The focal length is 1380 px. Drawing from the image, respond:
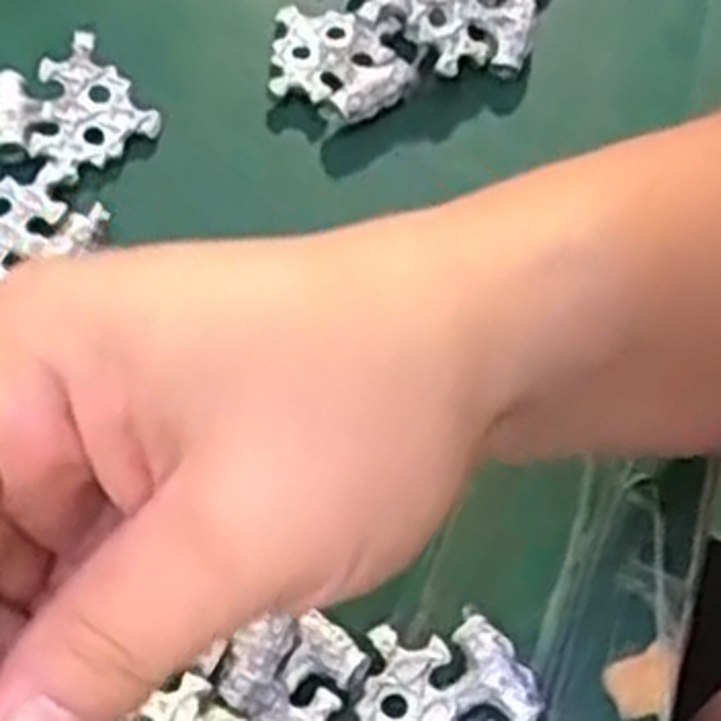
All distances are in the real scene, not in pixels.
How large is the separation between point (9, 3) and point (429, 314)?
0.23 m

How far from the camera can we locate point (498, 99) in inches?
15.06

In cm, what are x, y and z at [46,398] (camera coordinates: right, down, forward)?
(-4.5, 0.5, 19.6)

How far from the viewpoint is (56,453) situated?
0.20m

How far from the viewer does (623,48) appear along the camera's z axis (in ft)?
1.31

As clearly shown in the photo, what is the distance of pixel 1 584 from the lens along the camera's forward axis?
0.23 meters

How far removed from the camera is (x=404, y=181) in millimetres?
372

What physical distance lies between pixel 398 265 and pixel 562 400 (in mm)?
38

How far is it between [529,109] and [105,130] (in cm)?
11.6

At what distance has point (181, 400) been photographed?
196 mm

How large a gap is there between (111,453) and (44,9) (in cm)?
21.9

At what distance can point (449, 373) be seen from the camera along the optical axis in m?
0.21

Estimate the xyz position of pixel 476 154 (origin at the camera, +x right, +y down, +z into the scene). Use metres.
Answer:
(0.031, -0.056, 0.377)

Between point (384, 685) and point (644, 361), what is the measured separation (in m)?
0.11

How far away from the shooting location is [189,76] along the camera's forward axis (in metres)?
0.38

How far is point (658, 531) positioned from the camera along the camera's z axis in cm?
32.8

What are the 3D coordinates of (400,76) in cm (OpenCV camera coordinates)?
(1.1, -7.7, 37.5)

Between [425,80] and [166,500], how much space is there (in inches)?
8.35
